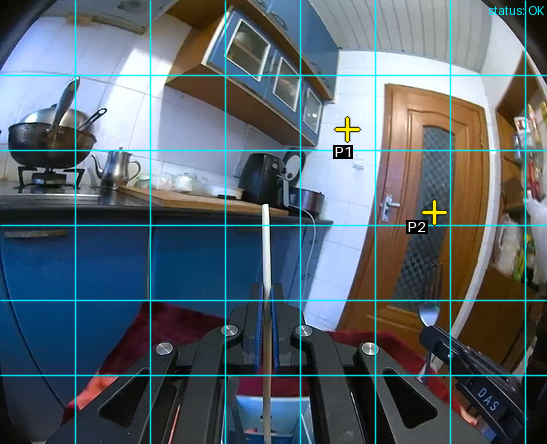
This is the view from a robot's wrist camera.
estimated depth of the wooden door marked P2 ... 105.7 centimeters
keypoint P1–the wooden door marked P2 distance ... 86.3 centimeters
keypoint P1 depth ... 135.9 centimeters
